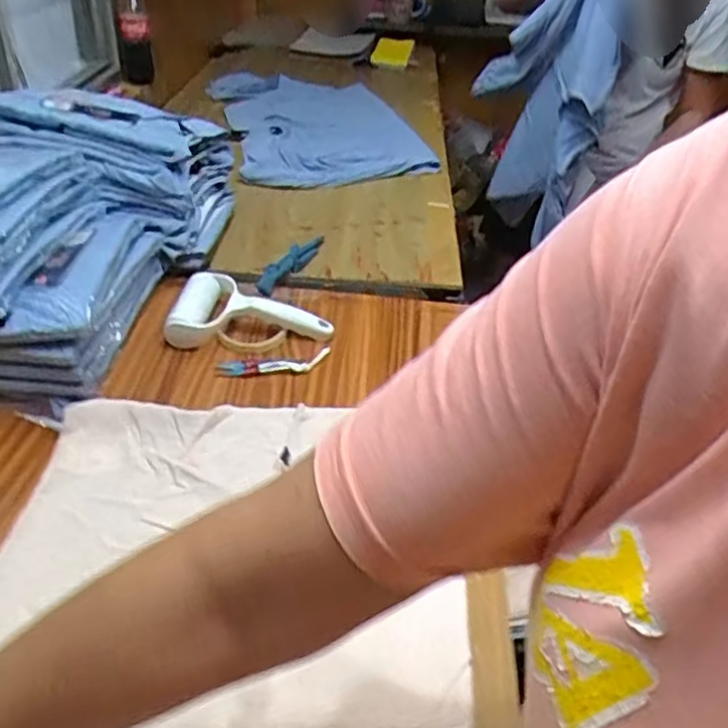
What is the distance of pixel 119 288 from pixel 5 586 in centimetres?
35.3

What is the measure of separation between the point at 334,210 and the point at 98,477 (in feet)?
2.074

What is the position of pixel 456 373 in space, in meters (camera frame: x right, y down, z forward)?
(0.035, 0.004, 0.255)

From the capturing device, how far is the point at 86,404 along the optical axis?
675 millimetres

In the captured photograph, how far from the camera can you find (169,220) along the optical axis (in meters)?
0.872

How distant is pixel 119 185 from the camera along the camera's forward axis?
0.852 metres

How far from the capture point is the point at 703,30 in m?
1.390

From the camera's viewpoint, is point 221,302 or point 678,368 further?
point 221,302

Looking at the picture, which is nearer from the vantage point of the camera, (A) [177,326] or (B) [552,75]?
(A) [177,326]

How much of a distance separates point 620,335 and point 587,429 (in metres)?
0.037

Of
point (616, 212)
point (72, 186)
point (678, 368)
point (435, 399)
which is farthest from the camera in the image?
point (72, 186)

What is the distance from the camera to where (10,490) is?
2.003 feet

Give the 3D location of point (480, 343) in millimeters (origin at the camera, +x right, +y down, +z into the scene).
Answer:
(44, -8, 253)

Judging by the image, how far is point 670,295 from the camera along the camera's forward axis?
7.96 inches

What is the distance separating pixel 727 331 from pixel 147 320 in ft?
2.425

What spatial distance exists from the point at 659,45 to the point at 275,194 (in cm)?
83.3

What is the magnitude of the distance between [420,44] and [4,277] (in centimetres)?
173.2

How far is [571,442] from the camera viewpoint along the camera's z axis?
9.31 inches

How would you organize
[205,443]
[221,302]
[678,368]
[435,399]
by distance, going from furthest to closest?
[221,302]
[205,443]
[435,399]
[678,368]

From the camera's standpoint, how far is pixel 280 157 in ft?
3.947

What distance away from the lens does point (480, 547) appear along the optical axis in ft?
0.880

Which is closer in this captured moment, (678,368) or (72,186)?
(678,368)

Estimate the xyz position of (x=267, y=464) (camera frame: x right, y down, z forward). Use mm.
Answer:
(-95, 99, 662)
